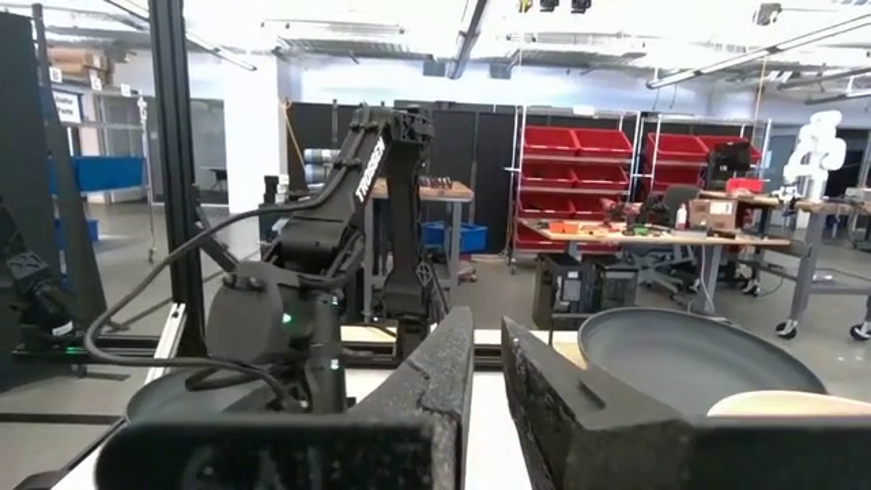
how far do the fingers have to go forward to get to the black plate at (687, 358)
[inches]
10.8
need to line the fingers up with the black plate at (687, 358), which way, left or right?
right
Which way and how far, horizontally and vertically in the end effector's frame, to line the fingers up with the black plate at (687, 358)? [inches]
9.4 right; 7.9 down
